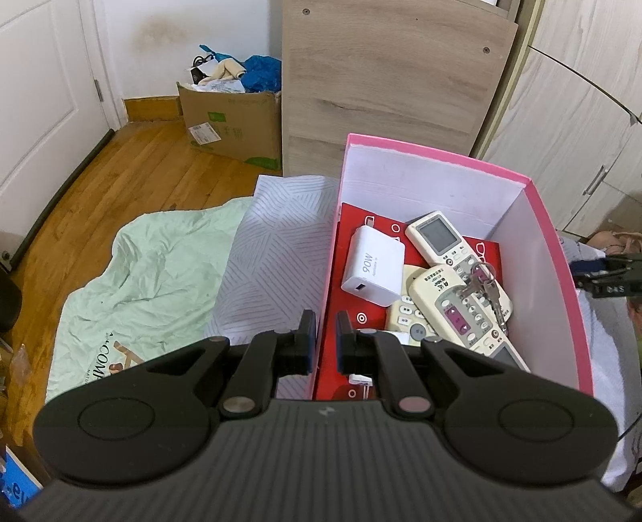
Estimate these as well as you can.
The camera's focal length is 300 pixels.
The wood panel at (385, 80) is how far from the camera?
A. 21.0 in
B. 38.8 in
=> A.
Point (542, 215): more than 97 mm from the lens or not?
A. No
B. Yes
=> B.
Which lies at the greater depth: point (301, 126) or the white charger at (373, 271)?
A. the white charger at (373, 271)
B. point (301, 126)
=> B.
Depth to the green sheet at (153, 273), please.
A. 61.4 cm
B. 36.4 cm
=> A.
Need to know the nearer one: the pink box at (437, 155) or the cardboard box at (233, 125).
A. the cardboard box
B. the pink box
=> B.
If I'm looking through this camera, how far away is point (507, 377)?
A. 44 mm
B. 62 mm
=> B.
